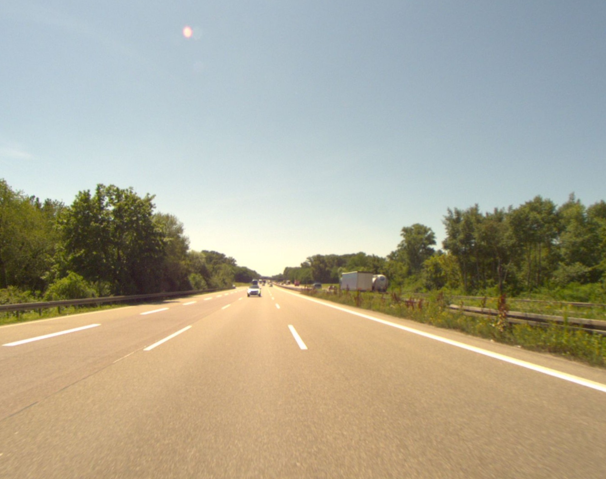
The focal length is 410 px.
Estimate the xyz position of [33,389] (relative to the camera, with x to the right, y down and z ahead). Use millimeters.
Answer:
(-4423, 2424, 6002)

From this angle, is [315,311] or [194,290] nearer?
[315,311]

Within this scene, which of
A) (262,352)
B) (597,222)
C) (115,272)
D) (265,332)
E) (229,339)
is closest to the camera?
(262,352)

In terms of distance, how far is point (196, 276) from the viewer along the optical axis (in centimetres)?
7438

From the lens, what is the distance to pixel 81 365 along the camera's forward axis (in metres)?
7.97

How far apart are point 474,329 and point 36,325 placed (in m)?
17.1

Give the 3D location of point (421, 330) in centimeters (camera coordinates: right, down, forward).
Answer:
(396, 321, 1458)

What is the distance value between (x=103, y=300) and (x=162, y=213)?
91.0 feet

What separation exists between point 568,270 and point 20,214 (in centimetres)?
6164

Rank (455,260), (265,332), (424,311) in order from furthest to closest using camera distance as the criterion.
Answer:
(455,260) → (424,311) → (265,332)

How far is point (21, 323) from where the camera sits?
16603 mm

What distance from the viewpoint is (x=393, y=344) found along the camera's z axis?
1111 centimetres

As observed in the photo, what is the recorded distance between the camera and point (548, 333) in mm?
10221

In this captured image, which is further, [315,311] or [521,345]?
[315,311]

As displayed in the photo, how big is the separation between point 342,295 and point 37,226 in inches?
1457

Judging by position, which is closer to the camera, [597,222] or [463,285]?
[597,222]

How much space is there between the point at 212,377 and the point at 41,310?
57.3 ft

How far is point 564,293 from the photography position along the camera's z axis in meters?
44.1

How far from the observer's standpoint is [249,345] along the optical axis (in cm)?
1091

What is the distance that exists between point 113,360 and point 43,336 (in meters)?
6.08

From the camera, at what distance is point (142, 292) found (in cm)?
4064

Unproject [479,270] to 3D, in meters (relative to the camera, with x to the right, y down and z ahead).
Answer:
(24.84, 4.88, 62.98)

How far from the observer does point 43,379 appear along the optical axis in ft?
22.0
